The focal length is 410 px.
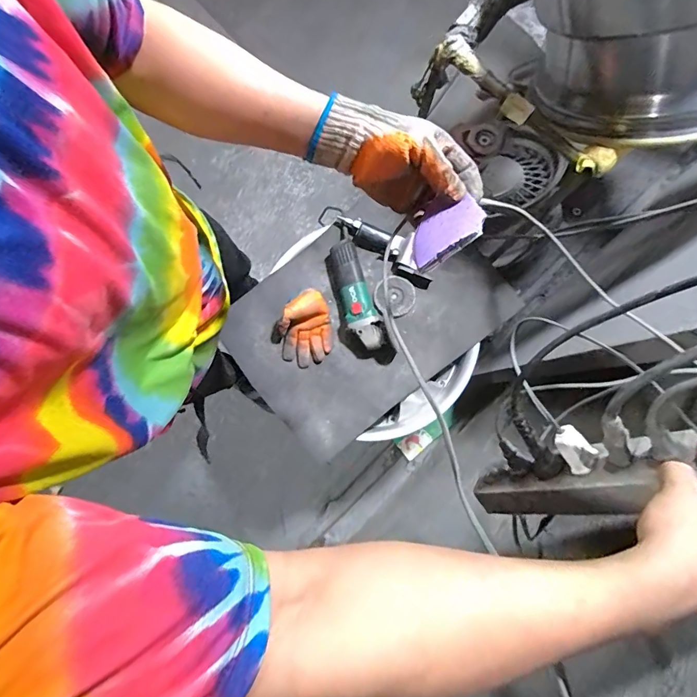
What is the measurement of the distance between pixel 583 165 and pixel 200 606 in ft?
2.418

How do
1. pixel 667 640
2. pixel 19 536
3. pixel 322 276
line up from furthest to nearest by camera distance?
pixel 322 276, pixel 667 640, pixel 19 536

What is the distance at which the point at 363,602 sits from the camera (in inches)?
9.27

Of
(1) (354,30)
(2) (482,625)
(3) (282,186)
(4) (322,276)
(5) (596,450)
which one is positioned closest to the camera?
(2) (482,625)

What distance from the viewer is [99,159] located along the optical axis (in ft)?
0.896

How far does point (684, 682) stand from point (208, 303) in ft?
1.870

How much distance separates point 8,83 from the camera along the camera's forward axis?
202 mm

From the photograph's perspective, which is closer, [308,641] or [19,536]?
[19,536]

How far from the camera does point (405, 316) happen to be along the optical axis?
91.2cm

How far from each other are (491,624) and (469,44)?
78.1cm

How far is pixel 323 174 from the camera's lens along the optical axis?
1.366 m

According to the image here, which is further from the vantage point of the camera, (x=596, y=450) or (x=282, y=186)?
(x=282, y=186)

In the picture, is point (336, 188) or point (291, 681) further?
point (336, 188)

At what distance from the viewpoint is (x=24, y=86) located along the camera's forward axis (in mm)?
210

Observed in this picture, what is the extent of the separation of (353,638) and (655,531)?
211mm

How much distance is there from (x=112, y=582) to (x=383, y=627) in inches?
5.43

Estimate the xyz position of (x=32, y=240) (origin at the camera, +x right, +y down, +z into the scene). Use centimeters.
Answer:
(-17.4, -6.0, 21.8)

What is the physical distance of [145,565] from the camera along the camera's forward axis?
199mm

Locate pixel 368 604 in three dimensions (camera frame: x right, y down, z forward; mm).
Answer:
(11, 142, 234)

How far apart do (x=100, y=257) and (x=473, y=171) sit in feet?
1.126

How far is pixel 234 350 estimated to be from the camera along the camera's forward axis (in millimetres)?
862

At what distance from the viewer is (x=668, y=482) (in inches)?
12.12

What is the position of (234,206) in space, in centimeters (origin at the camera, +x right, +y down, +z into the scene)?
(-37.4, -46.8, 130.0)
